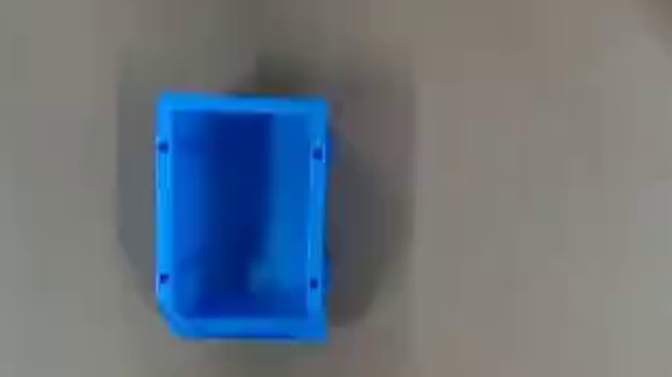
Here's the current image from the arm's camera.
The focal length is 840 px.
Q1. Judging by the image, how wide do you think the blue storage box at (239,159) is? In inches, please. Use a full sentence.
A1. Measured across, the blue storage box at (239,159) comes to 4 in.

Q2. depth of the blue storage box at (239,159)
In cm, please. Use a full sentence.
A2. Relative to the camera, the blue storage box at (239,159) sits at a depth of 63 cm.

